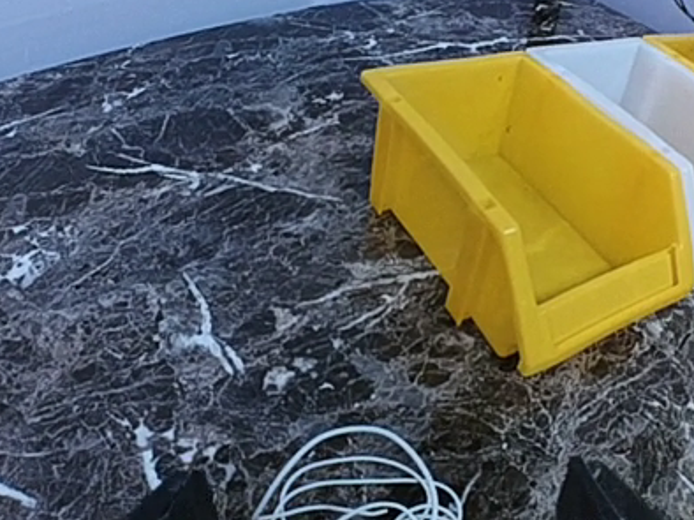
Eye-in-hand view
[request] Suppose a camera move to centre the yellow bin near (548, 214) is too large. Which side of centre will the yellow bin near (548, 214) end up on, left or right?
[reply] left
[request] Pushed sideways the short way to the frame's border, which border does the yellow bin near (548, 214) hit, left or right?
[reply] right
